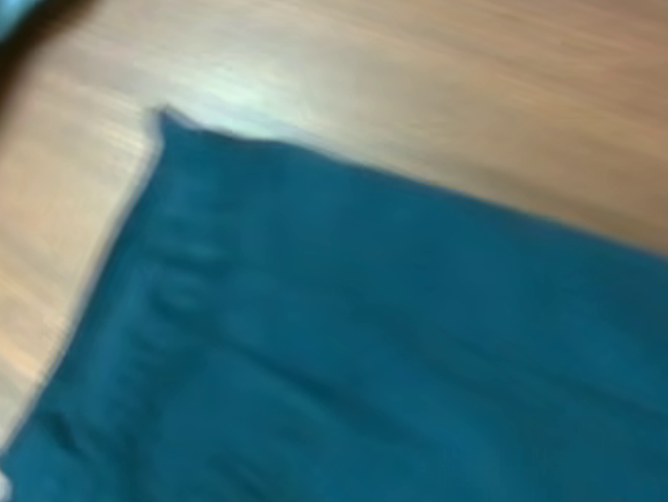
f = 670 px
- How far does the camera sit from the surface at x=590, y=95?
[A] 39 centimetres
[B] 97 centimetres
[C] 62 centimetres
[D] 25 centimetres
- D
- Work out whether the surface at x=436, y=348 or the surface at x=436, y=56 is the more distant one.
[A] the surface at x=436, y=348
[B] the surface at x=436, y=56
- B
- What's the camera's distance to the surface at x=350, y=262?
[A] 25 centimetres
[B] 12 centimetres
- A
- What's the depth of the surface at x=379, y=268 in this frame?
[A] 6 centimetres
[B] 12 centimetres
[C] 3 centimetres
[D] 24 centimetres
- D
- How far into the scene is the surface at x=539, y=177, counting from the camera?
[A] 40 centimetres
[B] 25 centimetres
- B
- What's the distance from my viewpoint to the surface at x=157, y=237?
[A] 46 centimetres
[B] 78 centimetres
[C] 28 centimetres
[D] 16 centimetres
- C
